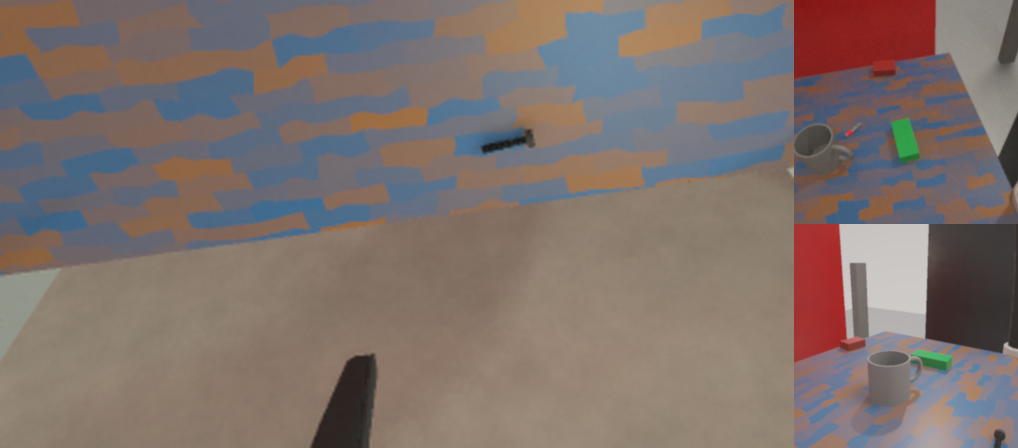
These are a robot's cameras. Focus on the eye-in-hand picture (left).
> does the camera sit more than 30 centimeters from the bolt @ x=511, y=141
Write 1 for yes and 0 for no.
1
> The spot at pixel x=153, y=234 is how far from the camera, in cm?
62.6 centimeters.
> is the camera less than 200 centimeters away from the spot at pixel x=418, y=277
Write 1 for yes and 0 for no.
1
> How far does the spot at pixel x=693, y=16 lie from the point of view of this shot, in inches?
18.0 inches.
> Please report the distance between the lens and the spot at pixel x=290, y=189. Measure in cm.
58.4 centimeters.
